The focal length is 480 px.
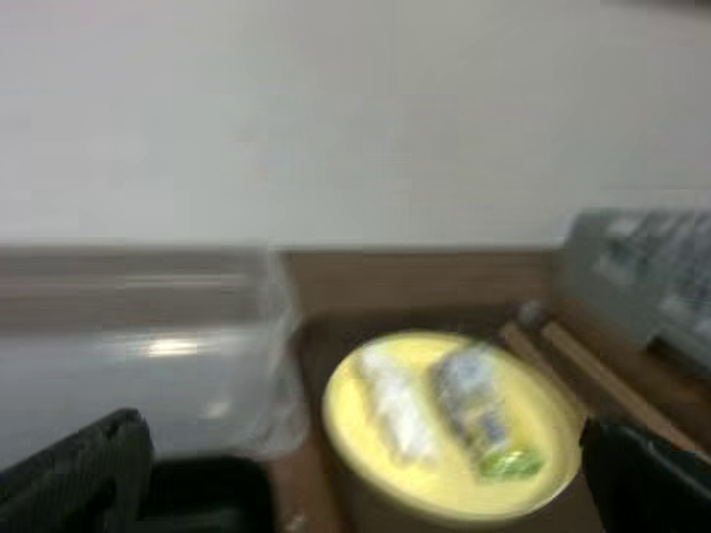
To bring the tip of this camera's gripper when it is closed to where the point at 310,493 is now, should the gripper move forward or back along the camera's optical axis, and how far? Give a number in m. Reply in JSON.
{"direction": "forward", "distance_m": 0.205}

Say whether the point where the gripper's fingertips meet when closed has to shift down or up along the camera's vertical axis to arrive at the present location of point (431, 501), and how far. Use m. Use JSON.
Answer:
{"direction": "down", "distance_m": 0.113}

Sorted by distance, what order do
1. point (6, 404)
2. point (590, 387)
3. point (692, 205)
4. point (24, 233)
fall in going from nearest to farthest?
point (6, 404)
point (590, 387)
point (24, 233)
point (692, 205)

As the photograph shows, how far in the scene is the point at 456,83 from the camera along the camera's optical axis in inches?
23.76

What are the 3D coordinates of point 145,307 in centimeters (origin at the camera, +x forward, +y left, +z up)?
(38.1, 16.5, -3.2)

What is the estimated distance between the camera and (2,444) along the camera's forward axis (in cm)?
29.3

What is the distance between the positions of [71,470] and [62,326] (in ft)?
1.137

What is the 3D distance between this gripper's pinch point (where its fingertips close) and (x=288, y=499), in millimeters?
232

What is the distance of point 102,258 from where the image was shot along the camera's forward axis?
0.360 meters

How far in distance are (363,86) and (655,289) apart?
1.289ft

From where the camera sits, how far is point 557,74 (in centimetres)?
63.8

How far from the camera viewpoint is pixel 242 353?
1.320 feet

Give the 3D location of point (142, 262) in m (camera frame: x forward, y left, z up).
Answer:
(0.369, 0.161, 0.003)

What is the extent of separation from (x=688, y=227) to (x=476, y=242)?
297 millimetres

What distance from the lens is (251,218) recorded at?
601 mm

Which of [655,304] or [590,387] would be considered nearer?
[590,387]

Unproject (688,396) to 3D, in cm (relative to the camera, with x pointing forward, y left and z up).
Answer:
(43.7, -31.1, -12.1)

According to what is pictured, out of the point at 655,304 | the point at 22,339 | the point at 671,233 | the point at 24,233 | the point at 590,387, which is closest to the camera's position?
the point at 22,339

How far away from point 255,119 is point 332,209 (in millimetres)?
147

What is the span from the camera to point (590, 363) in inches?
18.13

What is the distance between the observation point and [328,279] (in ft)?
1.871

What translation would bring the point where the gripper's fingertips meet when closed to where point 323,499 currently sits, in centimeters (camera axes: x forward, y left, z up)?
(20.3, 2.1, -11.1)

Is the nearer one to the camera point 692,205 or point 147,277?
point 147,277

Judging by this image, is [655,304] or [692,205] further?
[692,205]

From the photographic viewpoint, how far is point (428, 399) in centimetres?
38.8

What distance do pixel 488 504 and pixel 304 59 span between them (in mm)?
473

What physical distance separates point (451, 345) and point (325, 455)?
161mm
